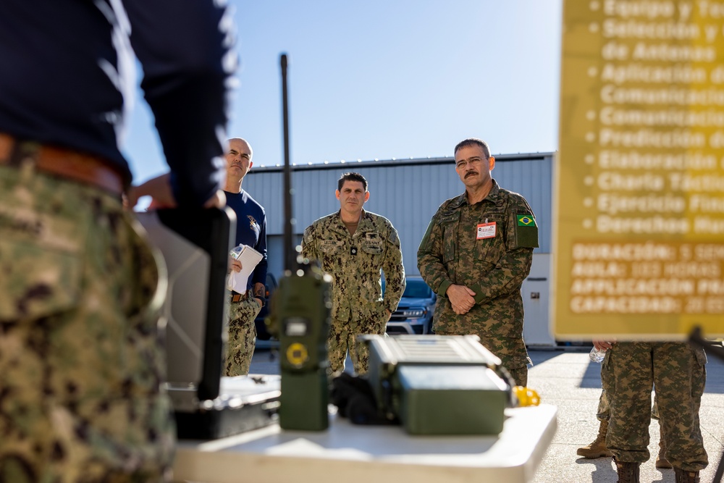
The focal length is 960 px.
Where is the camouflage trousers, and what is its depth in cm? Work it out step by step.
Location: (670, 396)
Opposite edges: (643, 342), (675, 467)
Size in the image = √((675 - 643)² + (467 - 342)²) = 129 px
True size ≈ 55.5 cm
Depth = focal length · true size / size in the image = 960 · 55.5 / 129 = 413.0 cm
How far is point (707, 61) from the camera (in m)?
2.38
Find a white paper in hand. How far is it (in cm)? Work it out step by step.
Location: (246, 268)
Opposite edges: (234, 291), (250, 247)
Size in the image = √((250 - 234)² + (291 - 247)²) = 47 px
True size ≈ 23.6 cm
Depth = focal length · true size / size in the image = 960 · 23.6 / 47 = 482.0 cm
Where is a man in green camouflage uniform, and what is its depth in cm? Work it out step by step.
Location: (482, 260)
Opposite edges: (471, 138), (517, 384)
Size in the image = √((517 - 471)² + (384 - 138)²) = 250 px
True size ≈ 121.9 cm
Depth = focal length · true size / size in the image = 960 · 121.9 / 250 = 468.1 cm
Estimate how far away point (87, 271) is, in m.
2.25
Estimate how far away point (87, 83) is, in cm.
231.6
